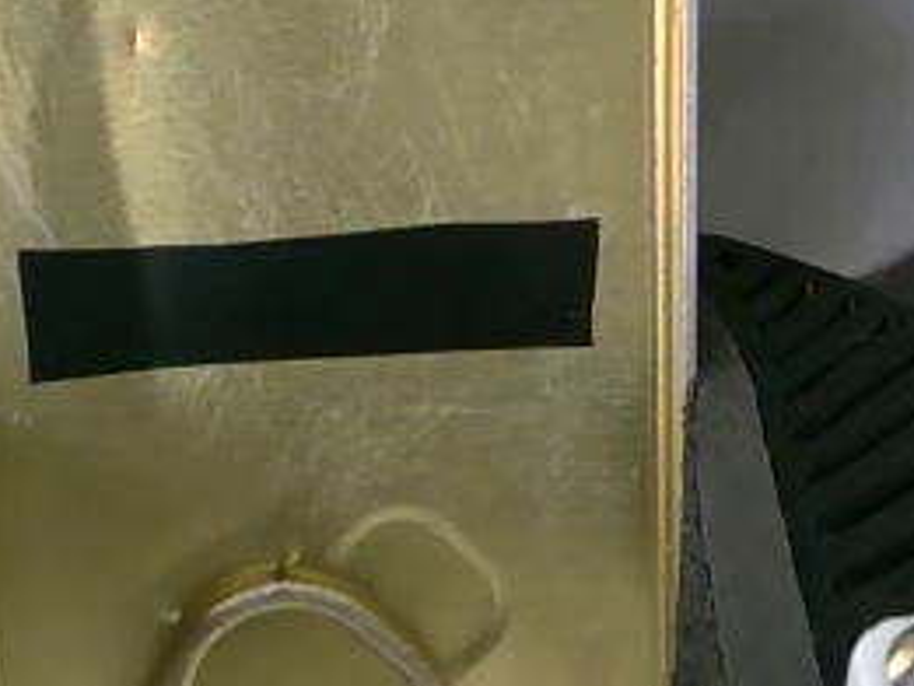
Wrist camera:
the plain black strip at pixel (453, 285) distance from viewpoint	4 in
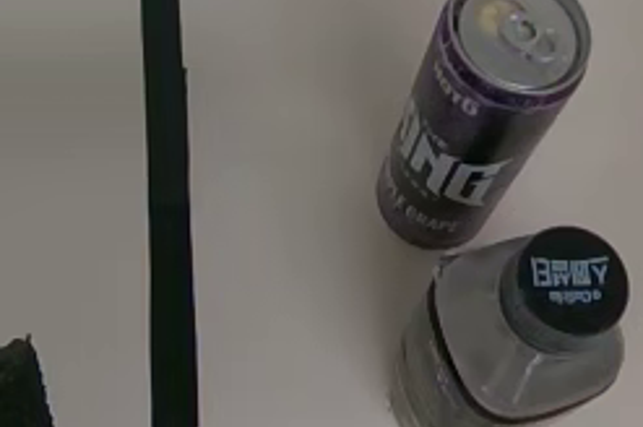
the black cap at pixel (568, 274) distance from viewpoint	13 in
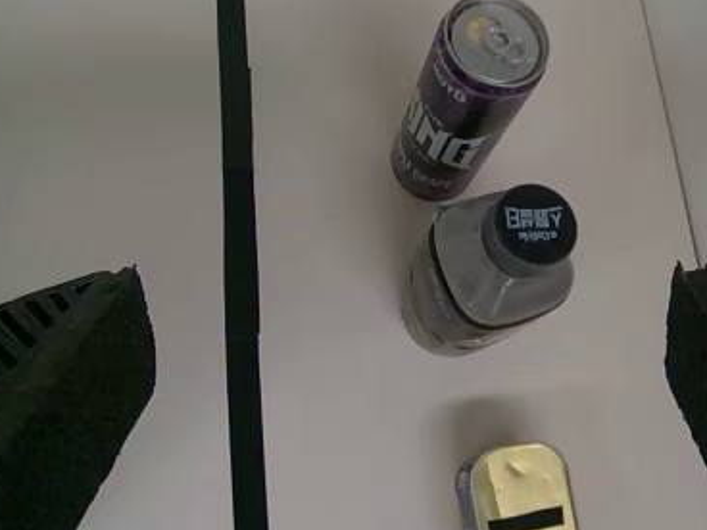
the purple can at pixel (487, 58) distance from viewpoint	15 in
